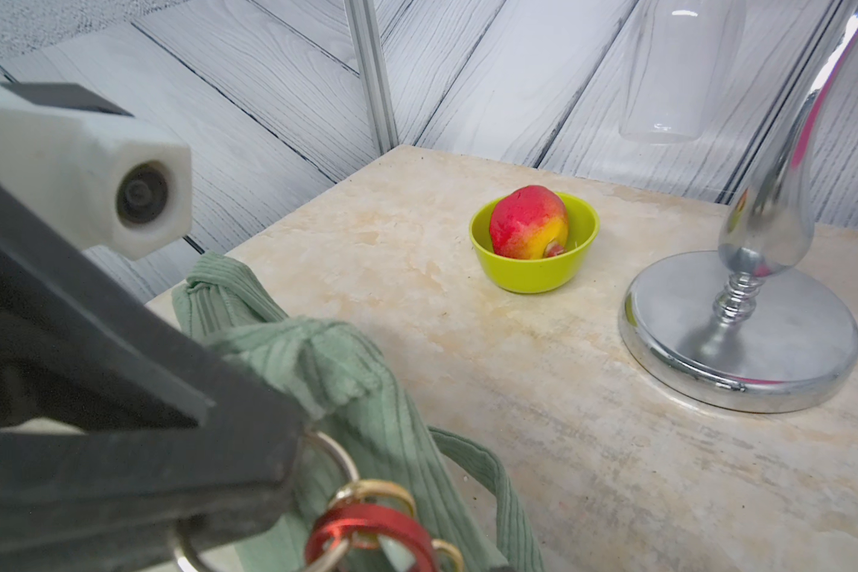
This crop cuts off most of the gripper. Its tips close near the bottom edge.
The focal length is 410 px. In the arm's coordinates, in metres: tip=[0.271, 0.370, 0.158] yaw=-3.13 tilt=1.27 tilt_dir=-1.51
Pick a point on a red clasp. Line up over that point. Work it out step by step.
Red clasp: at (374, 517)
Spot straight below the gripper: (424, 571)
Error right in the picture ≈ -0.004 m
Error up in the picture ≈ -0.001 m
Picture right, in the arm's axes = (cos(yaw), sin(yaw)) = (cos(-3.13), sin(-3.13)) = (-1.000, -0.012)
Picture up, in the arm's axes = (-sin(yaw), cos(yaw)) = (0.012, -1.000)
Move = error right · picture right + error up · picture up = -0.004 · (-1.000, -0.012) + (-0.001) · (0.012, -1.000) = (0.004, 0.001) m
Target = tip + move = (0.271, 0.370) + (0.004, 0.001) = (0.275, 0.371) m
Length of the move = √(0.004² + 0.001²) = 0.004 m
Already lined up (within 0.02 m)? 0.004 < 0.02, so yes
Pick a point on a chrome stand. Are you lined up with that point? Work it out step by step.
Chrome stand: at (739, 339)
Spot straight below the gripper: (424, 571)
Error right in the picture ≈ 0.194 m
Error up in the picture ≈ 0.165 m
Picture right, in the arm's axes = (cos(yaw), sin(yaw)) = (cos(-3.13), sin(-3.13)) = (-1.000, -0.012)
Picture up, in the arm's axes = (-sin(yaw), cos(yaw)) = (0.012, -1.000)
Move = error right · picture right + error up · picture up = 0.194 · (-1.000, -0.012) + 0.165 · (0.012, -1.000) = (-0.192, -0.167) m
Target = tip + move = (0.271, 0.370) + (-0.192, -0.167) = (0.079, 0.203) m
Length of the move = √((-0.192)² + (-0.167)²) = 0.254 m
Lined up (within 0.02 m)? 0.254 ≥ 0.02, so no
